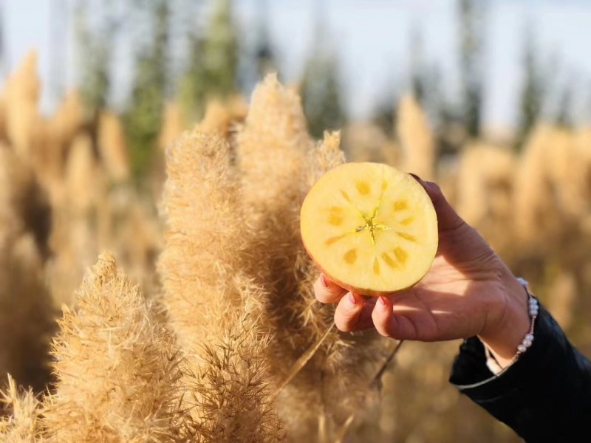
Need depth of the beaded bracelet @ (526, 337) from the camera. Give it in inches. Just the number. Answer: 28.2
